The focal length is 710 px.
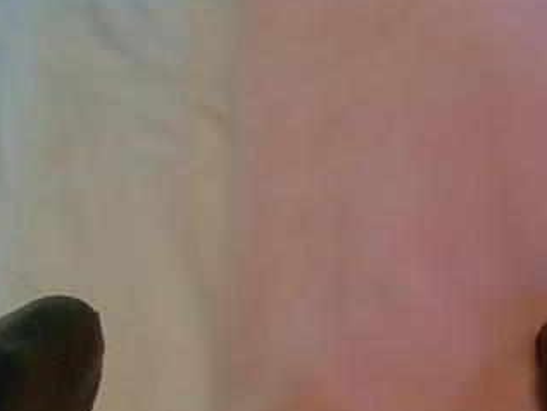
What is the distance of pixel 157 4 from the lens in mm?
339

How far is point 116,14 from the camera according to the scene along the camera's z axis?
13.21 inches

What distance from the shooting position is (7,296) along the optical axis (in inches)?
9.59

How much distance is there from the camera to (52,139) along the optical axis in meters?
0.289

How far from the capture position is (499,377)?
0.107 meters

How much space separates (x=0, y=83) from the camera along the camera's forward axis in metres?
0.305
